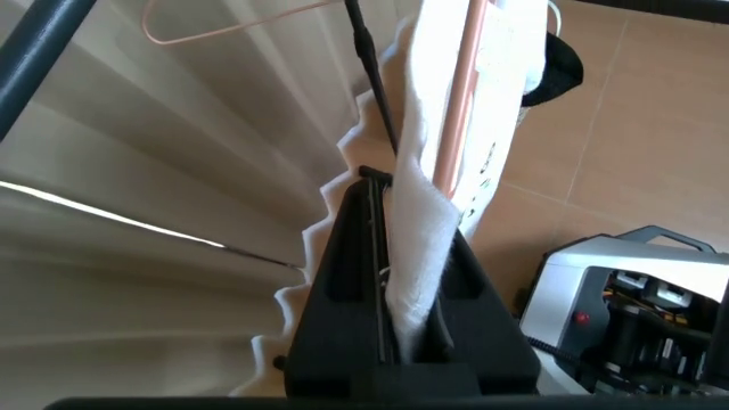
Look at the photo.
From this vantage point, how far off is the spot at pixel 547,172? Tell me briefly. 1.29 m from the camera.
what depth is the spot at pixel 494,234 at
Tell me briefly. About 1.27 m.
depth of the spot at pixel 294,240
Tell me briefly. Estimated at 1.32 m.
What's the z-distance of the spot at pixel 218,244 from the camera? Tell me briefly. Depth: 0.88 m.
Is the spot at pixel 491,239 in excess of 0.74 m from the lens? yes
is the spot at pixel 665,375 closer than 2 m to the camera yes
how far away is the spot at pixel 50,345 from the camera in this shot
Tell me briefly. Close to 0.59 m.
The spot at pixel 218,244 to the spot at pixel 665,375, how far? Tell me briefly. Approximately 1.09 m.
